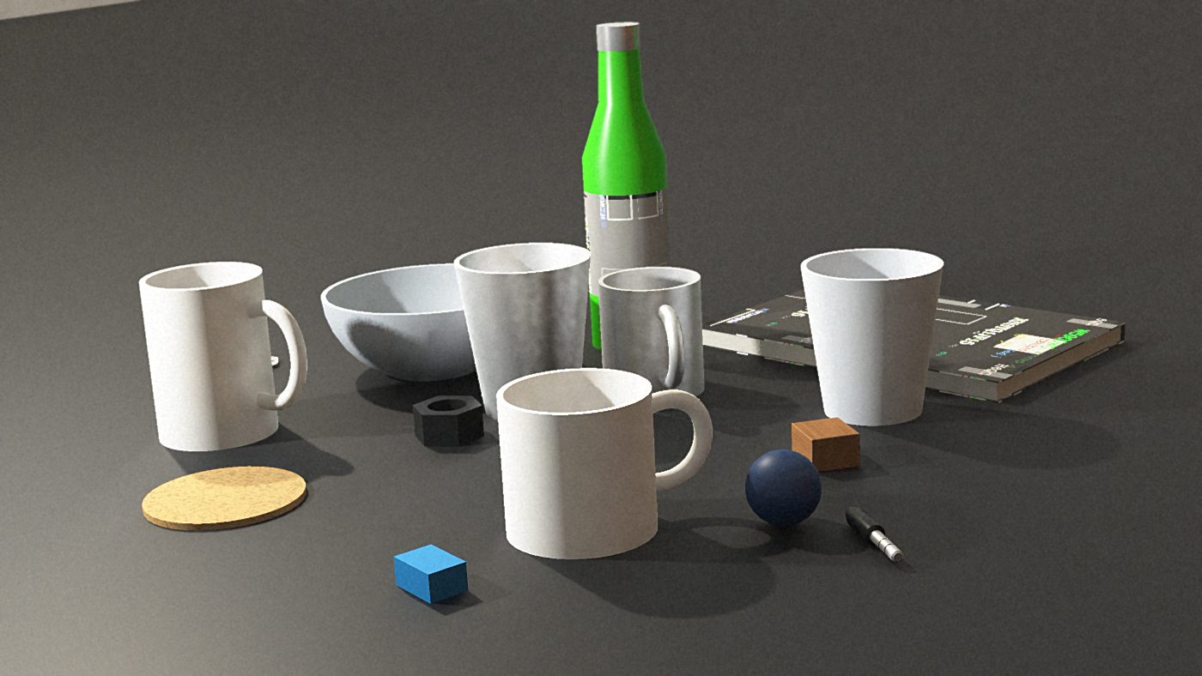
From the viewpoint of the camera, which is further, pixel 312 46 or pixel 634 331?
pixel 312 46

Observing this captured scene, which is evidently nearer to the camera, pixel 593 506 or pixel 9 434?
pixel 593 506

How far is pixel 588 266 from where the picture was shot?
3.512ft

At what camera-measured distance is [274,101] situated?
9.165 feet

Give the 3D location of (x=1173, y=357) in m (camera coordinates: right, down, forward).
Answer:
(0.385, 0.013, 1.140)

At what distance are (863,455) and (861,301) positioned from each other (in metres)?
0.092

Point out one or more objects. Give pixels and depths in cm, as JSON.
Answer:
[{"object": "ball", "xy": [783, 487], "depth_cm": 86.4}, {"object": "cup", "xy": [524, 310], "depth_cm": 104.6}]

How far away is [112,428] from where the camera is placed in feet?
3.640

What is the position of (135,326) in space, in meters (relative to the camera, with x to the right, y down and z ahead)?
(-0.377, -0.009, 1.372)

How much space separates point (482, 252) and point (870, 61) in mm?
1926

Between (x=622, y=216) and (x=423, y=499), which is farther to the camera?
(x=622, y=216)

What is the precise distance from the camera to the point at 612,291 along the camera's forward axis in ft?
3.572

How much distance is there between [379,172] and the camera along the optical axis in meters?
2.044

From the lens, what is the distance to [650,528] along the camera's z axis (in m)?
0.876

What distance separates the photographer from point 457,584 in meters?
0.821

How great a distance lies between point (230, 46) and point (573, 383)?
3.121 m

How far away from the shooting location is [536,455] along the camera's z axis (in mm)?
847

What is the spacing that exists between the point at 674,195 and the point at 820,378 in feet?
2.535
